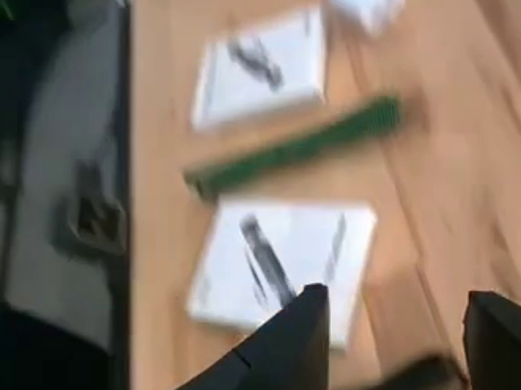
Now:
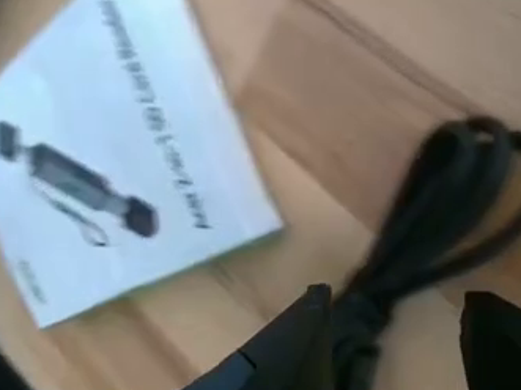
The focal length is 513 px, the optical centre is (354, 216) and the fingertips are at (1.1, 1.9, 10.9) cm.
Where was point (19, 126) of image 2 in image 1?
[262, 228]
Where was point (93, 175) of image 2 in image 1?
[282, 271]
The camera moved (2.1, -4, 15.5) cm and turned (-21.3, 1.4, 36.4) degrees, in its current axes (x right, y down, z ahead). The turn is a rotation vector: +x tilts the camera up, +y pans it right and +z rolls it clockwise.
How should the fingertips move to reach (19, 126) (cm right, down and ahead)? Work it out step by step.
Same point in image 1: (262, 228)
Lens distortion: small
Corrected for the turn = (262, 228) rotated by (21.3, -1.4, -36.4) degrees = (211, 104)
Disparity in x = 211 - 19 = 192 px
Pixels from centre = 211 - 354 = -143 px
Depth = (focal length × move right - pixels from centre × move ahead) / disparity = (513 × 2.1 - (-143) × 15.5) / 192 = (1077.3 - (-2216.5)) / 192 = 3293.8 / 192 = 17.2 cm
Right of the camera ≈ -11.4 cm
Down from the camera ≈ -3.0 cm
From the fingertips = (right, down, depth) - fingertips = (-11.4, -3.0, 17.2) - (1.1, 1.9, 10.9) = (-12.5, -4.9, 6.3) cm
Would closing now pinch that exact spot? no
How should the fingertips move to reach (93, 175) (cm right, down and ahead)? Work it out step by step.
Same point in image 1: (282, 271)
Lens distortion: small
Corrected for the turn = (282, 271) rotated by (21.3, -1.4, -36.4) degrees = (257, 127)
Disparity in x = 257 - 93 = 164 px
Pixels from centre = 257 - 354 = -97 px
Depth = (focal length × move right - pixels from centre × move ahead) / disparity = (513 × 2.1 - (-97) × 15.5) / 164 = (1077.3 - (-1503.5)) / 164 = 2580.8 / 164 = 15.7 cm
Right of the camera = (x - centre x) × depth / focal length = (93 - 354) × 15.7 / 513 = -8.0 cm
Down from the camera = (y - centre y) × depth / focal length = (175 - 216) × 15.7 / 513 = -1.3 cm
From the fingertips = (right, down, depth) - fingertips = (-8.0, -1.3, 15.7) - (1.1, 1.9, 10.9) = (-9.1, -3.2, 4.8) cm
Would closing now pinch that exact spot? no
